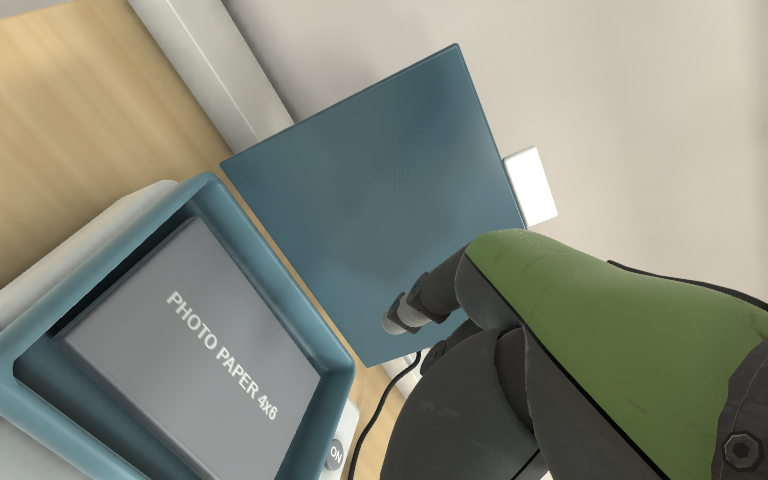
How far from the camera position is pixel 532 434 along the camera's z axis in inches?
3.17

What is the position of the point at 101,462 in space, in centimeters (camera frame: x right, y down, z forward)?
(-11.5, 9.0, 18.0)

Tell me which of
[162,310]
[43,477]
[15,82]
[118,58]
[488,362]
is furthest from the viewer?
[118,58]

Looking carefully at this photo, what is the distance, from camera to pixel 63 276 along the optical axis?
211 millimetres

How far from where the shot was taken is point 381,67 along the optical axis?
0.412m

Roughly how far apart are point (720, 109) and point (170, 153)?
0.449m

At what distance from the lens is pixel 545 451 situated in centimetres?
7.2

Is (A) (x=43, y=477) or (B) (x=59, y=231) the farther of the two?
(B) (x=59, y=231)

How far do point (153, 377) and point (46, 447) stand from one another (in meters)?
0.047

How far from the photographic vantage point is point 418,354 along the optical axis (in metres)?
0.525

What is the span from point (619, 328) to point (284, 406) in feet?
0.870

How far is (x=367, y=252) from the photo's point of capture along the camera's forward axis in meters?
0.289

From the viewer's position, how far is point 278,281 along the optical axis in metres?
0.307

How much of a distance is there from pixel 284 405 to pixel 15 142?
0.228 meters

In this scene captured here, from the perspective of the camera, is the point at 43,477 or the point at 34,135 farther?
the point at 34,135

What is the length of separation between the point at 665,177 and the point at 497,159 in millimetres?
248

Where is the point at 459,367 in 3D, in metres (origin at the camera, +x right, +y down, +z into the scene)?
(0.015, 0.026, 0.089)

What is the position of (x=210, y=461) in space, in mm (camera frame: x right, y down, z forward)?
(-93, 118, 237)

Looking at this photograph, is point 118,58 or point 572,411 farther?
point 118,58

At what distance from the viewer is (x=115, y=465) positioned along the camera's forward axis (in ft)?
0.601

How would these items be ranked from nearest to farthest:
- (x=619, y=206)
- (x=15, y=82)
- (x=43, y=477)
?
(x=43, y=477) → (x=15, y=82) → (x=619, y=206)

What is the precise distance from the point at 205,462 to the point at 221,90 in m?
0.288

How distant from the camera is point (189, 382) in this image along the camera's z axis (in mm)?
236
